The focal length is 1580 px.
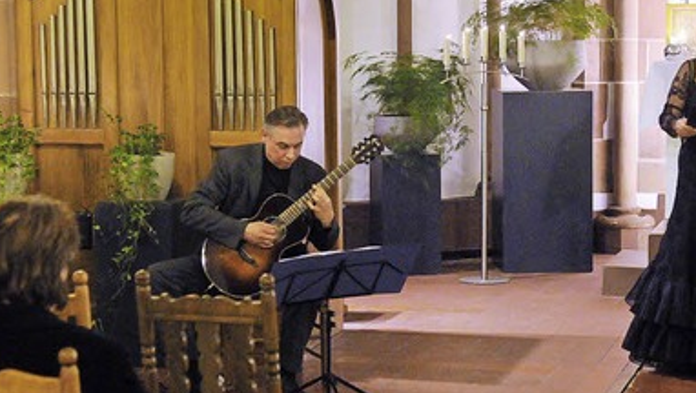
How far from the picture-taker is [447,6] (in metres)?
11.0

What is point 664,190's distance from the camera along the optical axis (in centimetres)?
1131

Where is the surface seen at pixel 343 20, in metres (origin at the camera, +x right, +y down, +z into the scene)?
(-0.03, -1.20, 10.75)

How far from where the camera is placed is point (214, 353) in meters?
3.98

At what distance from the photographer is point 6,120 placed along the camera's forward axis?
7304 mm

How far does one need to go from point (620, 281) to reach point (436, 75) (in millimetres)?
1839

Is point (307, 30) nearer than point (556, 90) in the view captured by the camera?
Yes

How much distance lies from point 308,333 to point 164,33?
63.2 inches

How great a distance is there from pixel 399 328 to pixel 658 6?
4.19 meters

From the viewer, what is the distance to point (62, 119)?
7.36m

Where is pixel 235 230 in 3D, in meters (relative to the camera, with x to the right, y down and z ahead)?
(-0.45, 0.13, 6.32)

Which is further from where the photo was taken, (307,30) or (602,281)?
(602,281)

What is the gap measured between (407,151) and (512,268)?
102cm

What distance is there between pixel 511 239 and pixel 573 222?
0.41 m

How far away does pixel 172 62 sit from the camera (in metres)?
7.17

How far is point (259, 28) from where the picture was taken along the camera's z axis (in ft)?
23.1

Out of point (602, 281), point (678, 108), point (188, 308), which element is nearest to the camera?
point (188, 308)

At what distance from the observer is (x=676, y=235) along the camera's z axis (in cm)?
688

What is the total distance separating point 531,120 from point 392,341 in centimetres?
274

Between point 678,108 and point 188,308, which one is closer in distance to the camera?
point 188,308

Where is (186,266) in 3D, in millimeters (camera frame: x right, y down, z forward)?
(-669, 291, 6585)

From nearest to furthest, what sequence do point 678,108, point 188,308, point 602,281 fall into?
point 188,308 < point 678,108 < point 602,281

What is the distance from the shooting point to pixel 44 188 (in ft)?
24.4
